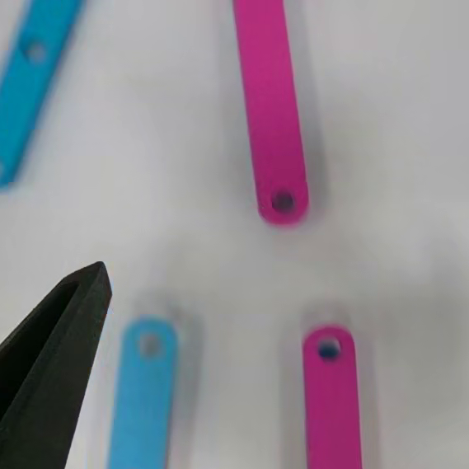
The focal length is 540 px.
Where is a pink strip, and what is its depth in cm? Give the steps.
Position in the image: (332, 390)
Opposite edges: (307, 456), (361, 453)
Apparent size = √((361 − 307)² + (456 − 453)²) = 54 px
Physical size ≈ 2.0 cm
Distance from the camera = focal length × physical size ÷ apparent size = 540 × 2.0 ÷ 54 = 20.0 cm
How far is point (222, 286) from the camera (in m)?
0.211
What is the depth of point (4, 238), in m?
0.208
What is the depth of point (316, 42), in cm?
22.6
